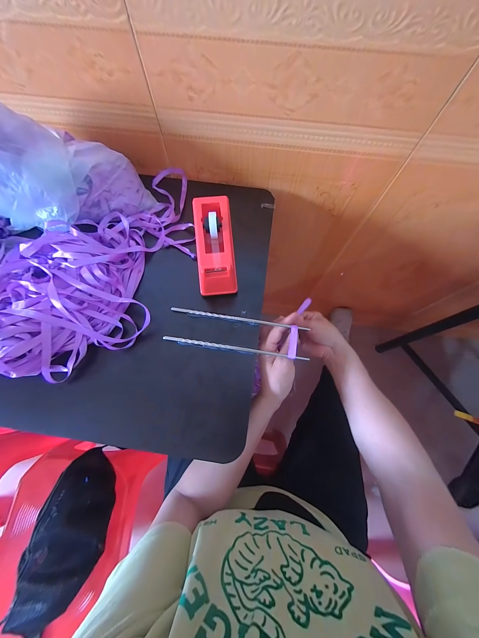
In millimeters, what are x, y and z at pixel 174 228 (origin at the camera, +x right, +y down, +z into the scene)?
(-122, -171, 411)

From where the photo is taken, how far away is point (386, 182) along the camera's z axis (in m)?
0.439

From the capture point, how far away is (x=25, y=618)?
1.248ft

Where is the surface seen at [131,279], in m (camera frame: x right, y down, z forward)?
(-0.181, -0.066, 0.366)

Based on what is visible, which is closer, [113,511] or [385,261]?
[113,511]

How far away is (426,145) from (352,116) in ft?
0.464

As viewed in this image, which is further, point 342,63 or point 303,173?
point 303,173

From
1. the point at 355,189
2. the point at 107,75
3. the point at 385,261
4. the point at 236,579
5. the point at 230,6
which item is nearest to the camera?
the point at 236,579

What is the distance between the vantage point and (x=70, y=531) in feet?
1.449

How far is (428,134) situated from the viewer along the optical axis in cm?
35.8

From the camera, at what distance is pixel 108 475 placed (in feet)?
1.681

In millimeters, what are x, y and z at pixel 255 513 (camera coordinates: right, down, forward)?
(22, 269, 302)

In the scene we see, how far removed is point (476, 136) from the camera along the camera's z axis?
35.3 cm

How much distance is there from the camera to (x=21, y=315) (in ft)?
0.953

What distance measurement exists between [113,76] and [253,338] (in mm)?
472

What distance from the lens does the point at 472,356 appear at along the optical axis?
1.140m

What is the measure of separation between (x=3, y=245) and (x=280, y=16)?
544 millimetres

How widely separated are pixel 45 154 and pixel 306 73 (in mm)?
391

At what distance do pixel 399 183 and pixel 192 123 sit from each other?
16.34 inches

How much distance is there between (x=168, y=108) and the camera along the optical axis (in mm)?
373

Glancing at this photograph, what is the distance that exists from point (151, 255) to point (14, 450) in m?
0.726

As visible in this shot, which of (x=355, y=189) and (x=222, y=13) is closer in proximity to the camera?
(x=222, y=13)

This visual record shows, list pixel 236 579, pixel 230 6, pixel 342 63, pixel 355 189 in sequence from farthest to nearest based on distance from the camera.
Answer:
pixel 355 189 > pixel 342 63 > pixel 230 6 > pixel 236 579
